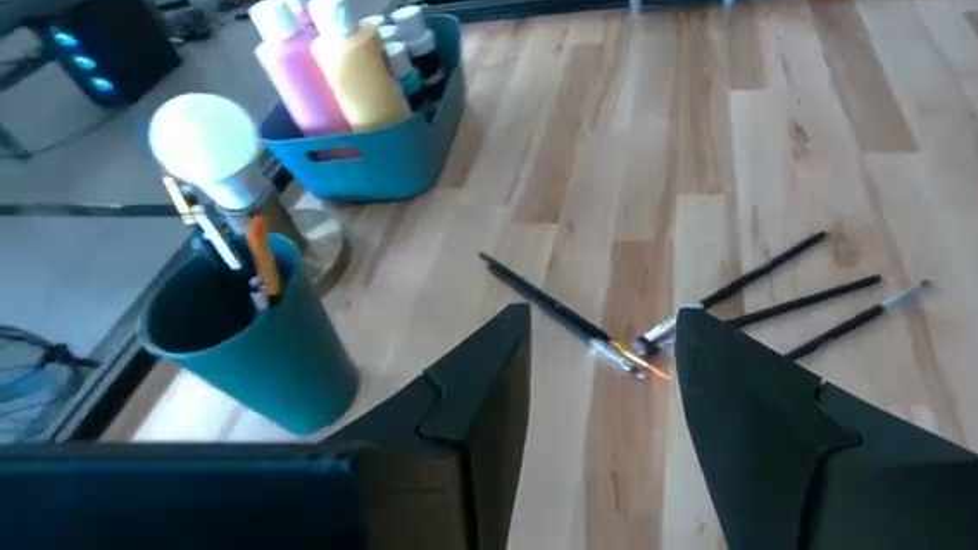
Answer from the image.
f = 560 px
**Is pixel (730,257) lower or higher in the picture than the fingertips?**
higher

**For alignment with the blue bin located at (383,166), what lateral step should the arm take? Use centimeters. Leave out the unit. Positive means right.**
-14.9

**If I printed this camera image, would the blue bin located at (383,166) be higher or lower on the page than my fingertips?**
higher

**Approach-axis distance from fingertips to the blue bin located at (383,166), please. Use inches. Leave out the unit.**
13.6

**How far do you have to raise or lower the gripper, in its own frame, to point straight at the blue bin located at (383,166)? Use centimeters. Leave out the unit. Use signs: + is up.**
-3.9

